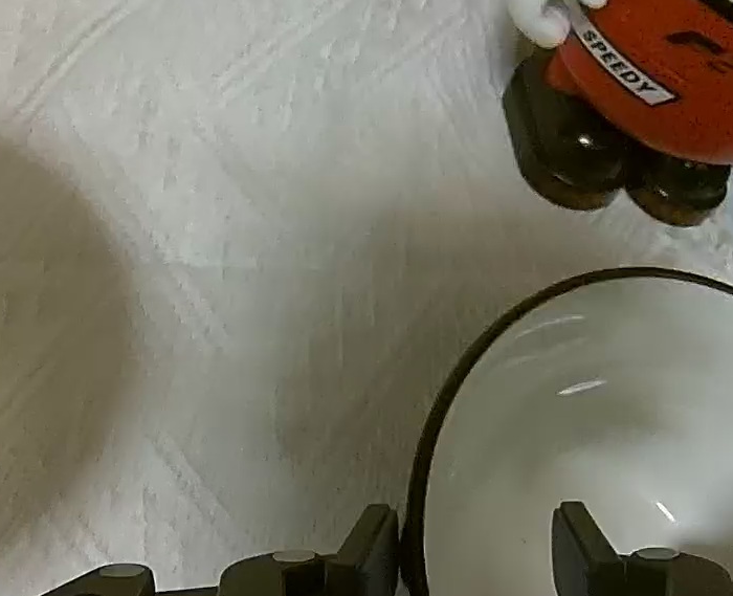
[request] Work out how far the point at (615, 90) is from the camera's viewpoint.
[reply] about 22.7cm
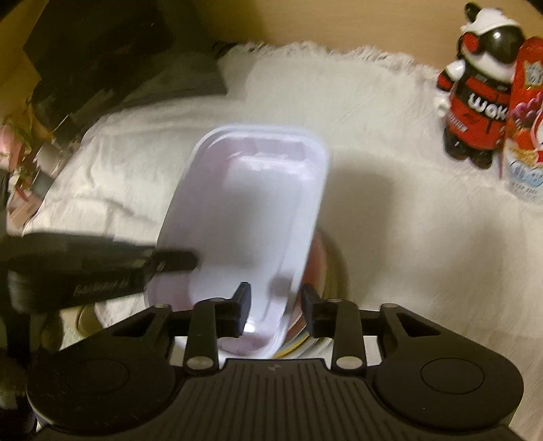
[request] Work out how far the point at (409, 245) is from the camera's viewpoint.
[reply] about 27.8cm
